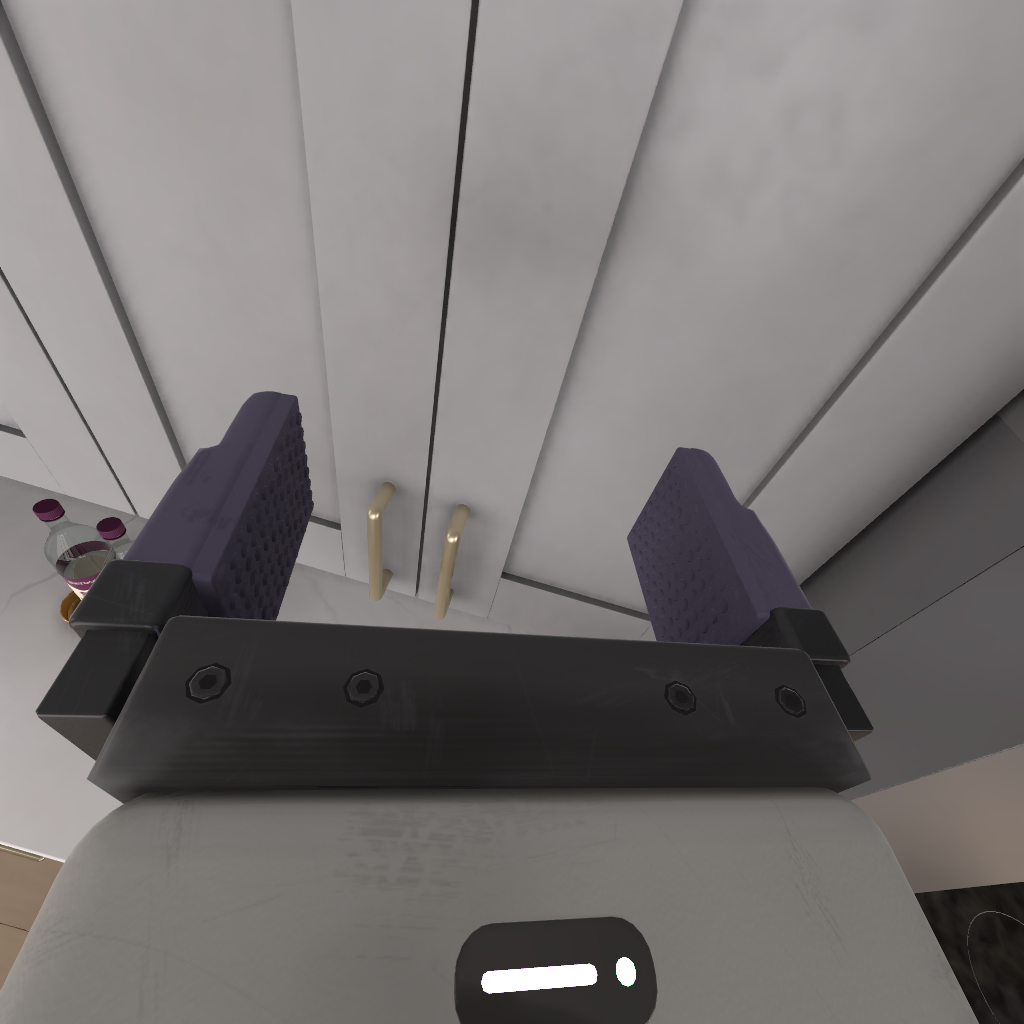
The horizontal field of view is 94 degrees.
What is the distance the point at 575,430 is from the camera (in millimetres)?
371

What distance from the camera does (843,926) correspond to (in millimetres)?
51

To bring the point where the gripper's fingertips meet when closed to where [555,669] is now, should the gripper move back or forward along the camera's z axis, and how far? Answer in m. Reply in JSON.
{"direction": "back", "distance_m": 0.065}

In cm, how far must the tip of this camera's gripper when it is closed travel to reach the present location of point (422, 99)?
23.2

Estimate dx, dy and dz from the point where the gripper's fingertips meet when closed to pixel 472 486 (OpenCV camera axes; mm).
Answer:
(-29, -13, 293)

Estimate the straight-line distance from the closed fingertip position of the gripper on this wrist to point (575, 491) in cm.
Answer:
29.1

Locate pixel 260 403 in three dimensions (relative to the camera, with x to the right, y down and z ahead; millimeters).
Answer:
(-55, -24, 103)

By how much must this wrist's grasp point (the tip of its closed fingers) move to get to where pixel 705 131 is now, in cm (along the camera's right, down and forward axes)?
(10.2, -17.9, 10.4)

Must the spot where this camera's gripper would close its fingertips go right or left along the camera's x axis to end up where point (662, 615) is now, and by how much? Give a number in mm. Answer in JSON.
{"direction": "right", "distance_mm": 46}

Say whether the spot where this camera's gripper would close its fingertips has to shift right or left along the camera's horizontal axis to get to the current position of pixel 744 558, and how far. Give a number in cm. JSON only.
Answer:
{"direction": "right", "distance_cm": 5.6}

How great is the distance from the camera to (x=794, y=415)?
1.073ft

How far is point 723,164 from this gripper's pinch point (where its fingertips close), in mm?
231

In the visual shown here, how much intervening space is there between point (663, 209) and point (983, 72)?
0.439ft

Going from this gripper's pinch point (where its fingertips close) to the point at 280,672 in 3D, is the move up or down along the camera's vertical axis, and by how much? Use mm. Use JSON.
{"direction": "down", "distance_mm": 29}

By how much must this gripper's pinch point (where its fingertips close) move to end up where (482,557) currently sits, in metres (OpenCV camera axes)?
(-0.024, 0.057, 0.361)

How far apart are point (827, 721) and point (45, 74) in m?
0.473

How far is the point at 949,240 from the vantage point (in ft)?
0.803

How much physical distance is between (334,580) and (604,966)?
46.31 inches

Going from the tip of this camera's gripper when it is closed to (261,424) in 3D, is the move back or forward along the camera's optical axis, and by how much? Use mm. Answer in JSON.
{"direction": "back", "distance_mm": 32}

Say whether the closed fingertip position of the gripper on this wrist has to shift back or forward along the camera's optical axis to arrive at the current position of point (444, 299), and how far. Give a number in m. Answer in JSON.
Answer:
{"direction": "forward", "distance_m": 0.182}
